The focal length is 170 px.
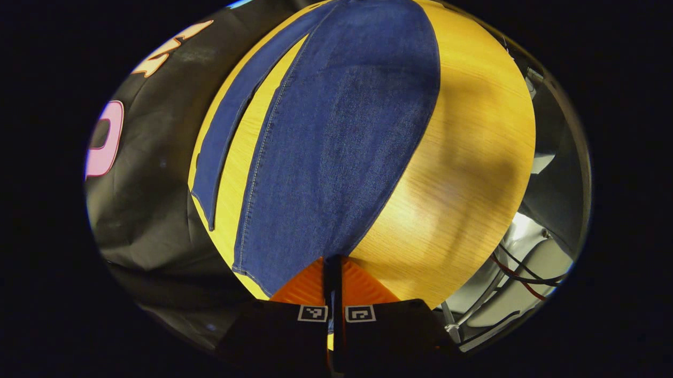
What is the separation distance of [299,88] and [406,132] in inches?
5.53

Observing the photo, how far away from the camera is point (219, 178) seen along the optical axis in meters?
0.266

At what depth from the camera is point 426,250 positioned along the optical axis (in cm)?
10.1

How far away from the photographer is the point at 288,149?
0.549 feet

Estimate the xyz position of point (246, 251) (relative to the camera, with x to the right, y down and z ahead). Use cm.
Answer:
(-12.5, 9.7, 19.9)

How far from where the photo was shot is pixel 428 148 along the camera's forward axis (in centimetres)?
10.4

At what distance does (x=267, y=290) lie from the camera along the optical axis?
178mm

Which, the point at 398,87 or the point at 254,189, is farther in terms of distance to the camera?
the point at 254,189

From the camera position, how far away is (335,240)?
135 millimetres

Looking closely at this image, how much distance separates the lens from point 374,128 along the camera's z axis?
0.121 m

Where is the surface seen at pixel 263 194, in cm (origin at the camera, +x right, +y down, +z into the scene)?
(-8.4, 0.6, 18.4)

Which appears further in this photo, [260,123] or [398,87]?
[260,123]

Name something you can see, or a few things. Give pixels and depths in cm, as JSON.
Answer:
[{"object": "yellow wooden table", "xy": [466, 156], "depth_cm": 8.9}]

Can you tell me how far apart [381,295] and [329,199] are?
9.1cm

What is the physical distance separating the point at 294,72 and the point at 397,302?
10.95 inches

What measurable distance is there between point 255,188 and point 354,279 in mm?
162

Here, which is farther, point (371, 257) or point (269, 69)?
point (269, 69)

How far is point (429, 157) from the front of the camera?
10.3 cm
